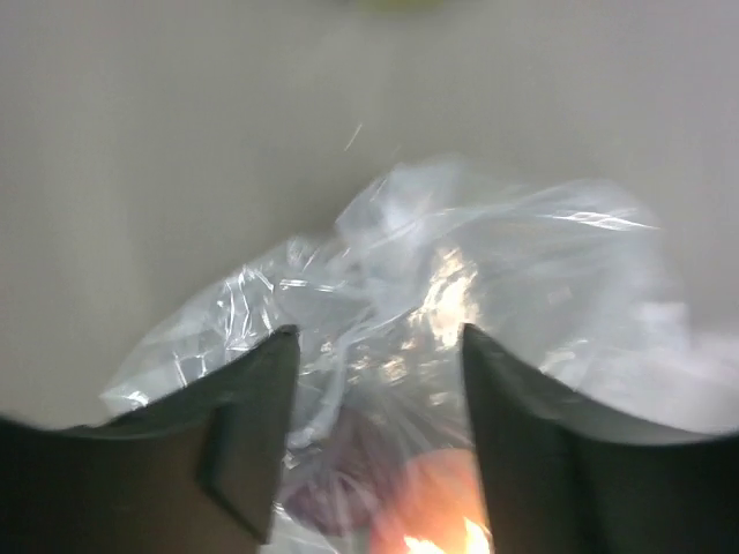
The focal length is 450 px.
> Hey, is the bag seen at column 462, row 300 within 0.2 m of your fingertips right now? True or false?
true
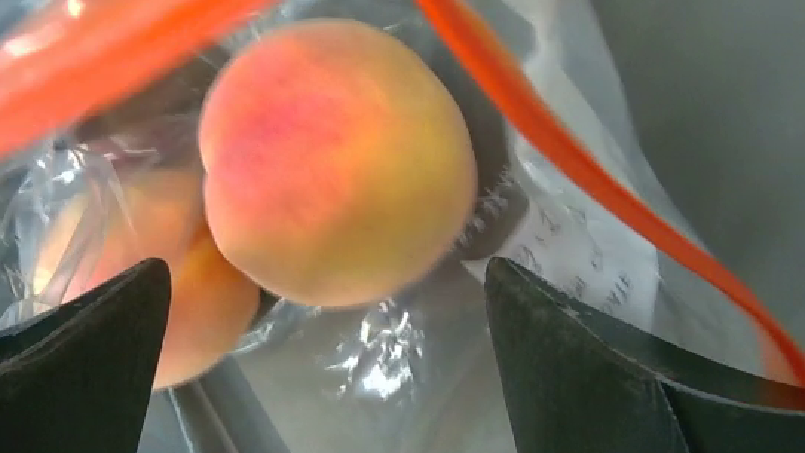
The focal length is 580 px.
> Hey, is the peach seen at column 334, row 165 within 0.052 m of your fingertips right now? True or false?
true
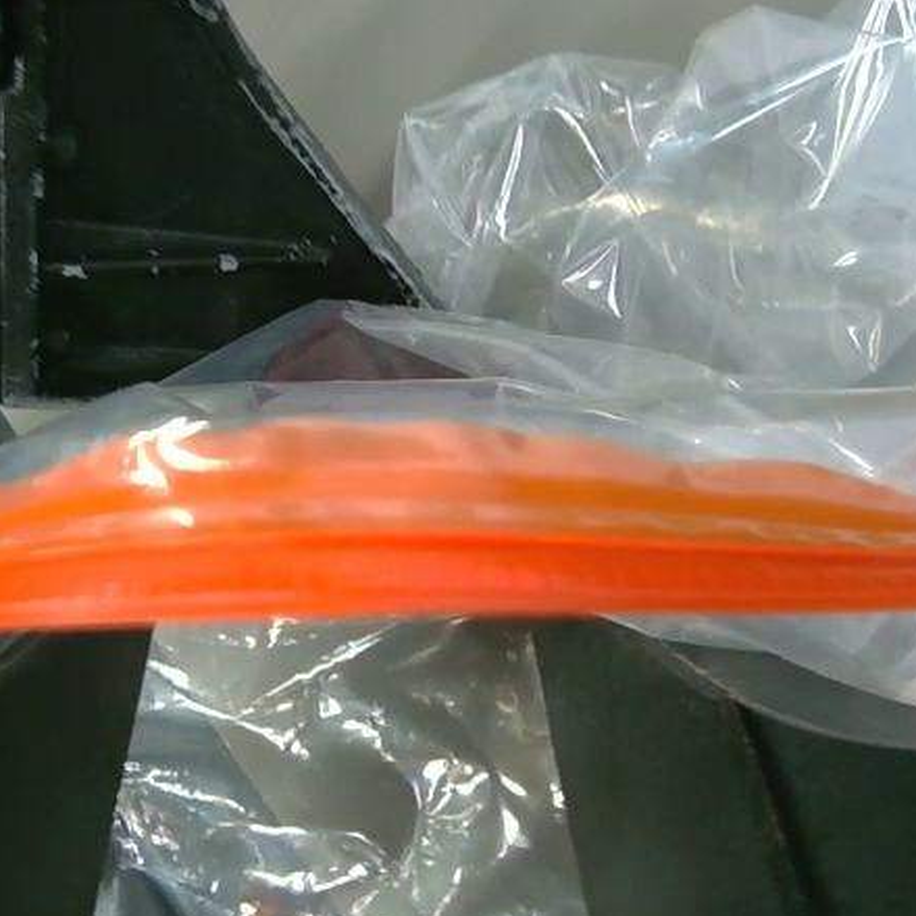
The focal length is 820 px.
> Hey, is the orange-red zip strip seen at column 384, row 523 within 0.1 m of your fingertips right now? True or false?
true
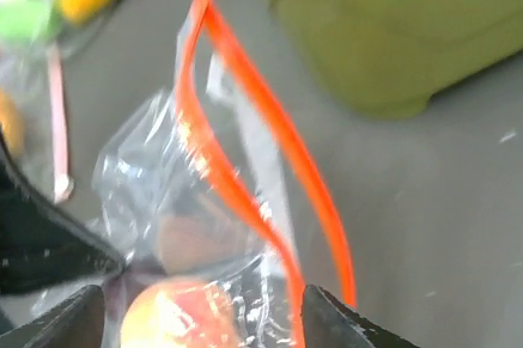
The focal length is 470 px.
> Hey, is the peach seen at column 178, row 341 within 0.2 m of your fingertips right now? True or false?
true
